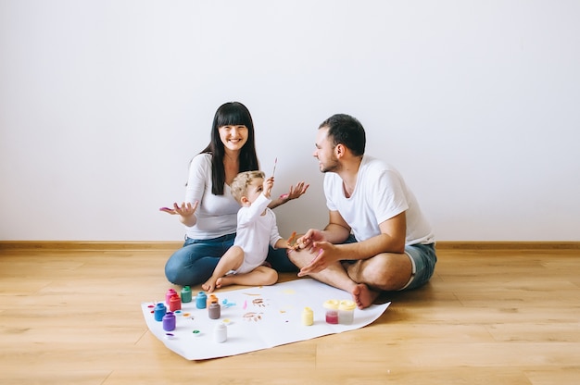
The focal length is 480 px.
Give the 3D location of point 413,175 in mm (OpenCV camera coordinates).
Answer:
(671, -93, 2590)

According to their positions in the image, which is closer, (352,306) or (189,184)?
(352,306)

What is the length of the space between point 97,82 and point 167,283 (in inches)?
46.4

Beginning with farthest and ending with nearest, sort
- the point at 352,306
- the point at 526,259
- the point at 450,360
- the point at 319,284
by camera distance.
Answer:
the point at 526,259 → the point at 319,284 → the point at 352,306 → the point at 450,360

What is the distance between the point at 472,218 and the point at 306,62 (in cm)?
124

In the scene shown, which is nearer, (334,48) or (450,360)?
(450,360)

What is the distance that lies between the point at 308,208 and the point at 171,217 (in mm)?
759

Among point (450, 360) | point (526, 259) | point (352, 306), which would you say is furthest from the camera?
point (526, 259)

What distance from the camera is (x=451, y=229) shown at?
8.69 ft

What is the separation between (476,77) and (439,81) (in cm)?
20

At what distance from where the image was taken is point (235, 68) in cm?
252

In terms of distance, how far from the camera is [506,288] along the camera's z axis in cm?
203

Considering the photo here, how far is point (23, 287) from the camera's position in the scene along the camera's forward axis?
206cm

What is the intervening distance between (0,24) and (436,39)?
7.50 ft

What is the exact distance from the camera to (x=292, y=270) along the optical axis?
2318mm

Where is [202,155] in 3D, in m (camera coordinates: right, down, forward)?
(-0.41, -0.17, 2.25)

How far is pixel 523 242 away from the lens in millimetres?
2639

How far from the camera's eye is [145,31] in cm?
251

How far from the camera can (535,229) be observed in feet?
8.66

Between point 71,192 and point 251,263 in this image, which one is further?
point 71,192

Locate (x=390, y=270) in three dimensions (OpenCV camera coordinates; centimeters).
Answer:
(37, 29, 178)

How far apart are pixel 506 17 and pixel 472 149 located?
698 millimetres

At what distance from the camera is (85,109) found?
2.57m
